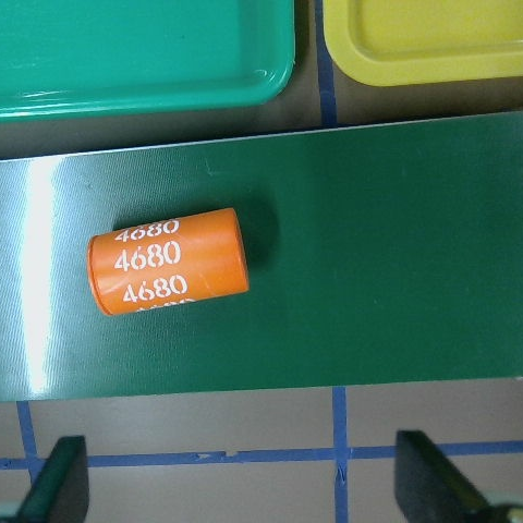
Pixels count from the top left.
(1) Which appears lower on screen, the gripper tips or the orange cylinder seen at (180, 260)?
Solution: the gripper tips
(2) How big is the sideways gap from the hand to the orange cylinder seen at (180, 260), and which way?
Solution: 2.3 cm left
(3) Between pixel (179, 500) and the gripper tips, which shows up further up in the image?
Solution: the gripper tips
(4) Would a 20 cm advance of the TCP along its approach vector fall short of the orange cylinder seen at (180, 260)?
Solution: no
